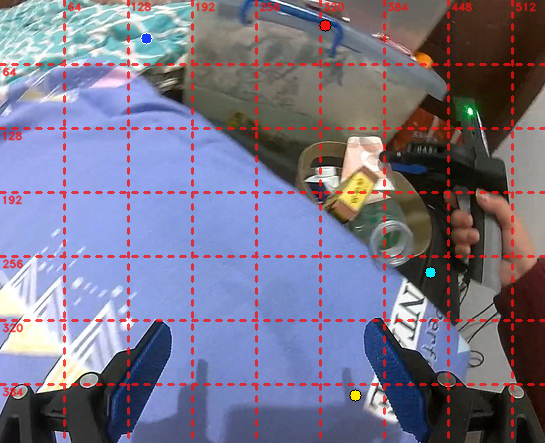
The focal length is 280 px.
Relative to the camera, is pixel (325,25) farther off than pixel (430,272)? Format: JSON {"estimate": false}
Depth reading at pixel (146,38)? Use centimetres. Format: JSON {"estimate_cm": 46}
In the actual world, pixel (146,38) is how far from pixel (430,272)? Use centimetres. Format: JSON {"estimate_cm": 87}
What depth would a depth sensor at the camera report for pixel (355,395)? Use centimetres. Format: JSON {"estimate_cm": 16}
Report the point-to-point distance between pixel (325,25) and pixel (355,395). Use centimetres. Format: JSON {"estimate_cm": 40}
